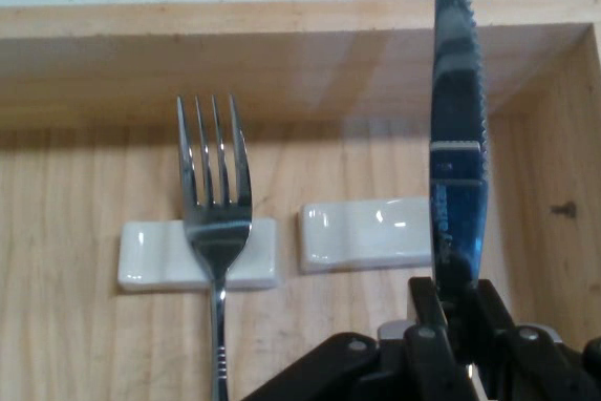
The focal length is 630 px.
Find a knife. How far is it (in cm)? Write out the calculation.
Pixel: (457, 171)
Opposite edges: (431, 125), (486, 123)
Apparent size = √((486 - 431)² + (125 - 123)²) = 55 px
Actual size ≈ 1.4 cm
Depth = focal length · actual size / apparent size = 630 · 1.4 / 55 = 16.0 cm
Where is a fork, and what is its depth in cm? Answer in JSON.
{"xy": [215, 222], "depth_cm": 30.0}
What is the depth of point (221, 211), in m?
0.302
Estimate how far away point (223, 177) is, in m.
0.305
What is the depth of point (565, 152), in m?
0.293
